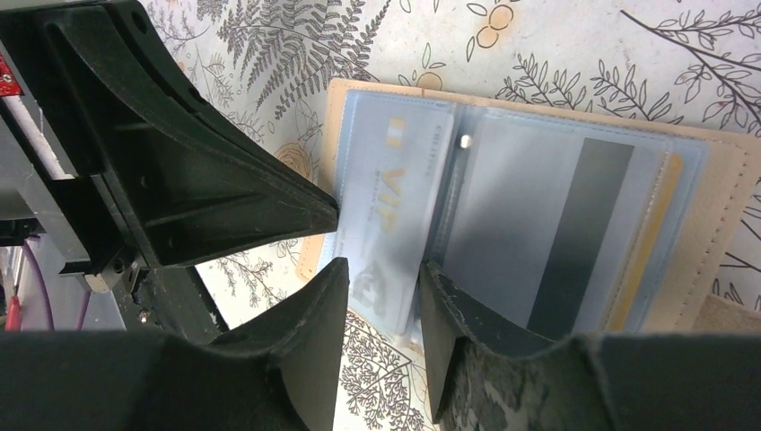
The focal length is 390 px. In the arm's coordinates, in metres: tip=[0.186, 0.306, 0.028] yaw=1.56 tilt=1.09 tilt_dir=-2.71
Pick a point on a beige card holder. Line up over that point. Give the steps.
Beige card holder: at (733, 165)
Where the gripper would land: (400, 266)
Error right in the image ≈ 0.104 m
Error up in the image ≈ 0.030 m
Image right, in the arm's axes = (cos(yaw), sin(yaw)) = (cos(1.56), sin(1.56)) = (0.011, 1.000)
Image up, in the arm's axes = (-sin(yaw), cos(yaw)) = (-1.000, 0.011)
Move = error right × image right + error up × image up = 0.104 × (0.011, 1.000) + 0.030 × (-1.000, 0.011) = (-0.029, 0.104) m
Target = tip + move = (0.186, 0.306) + (-0.029, 0.104) = (0.157, 0.410) m
Length of the move = √((-0.029)² + 0.104²) = 0.108 m
Already lined up (within 0.02 m)? 0.108 ≥ 0.02, so no
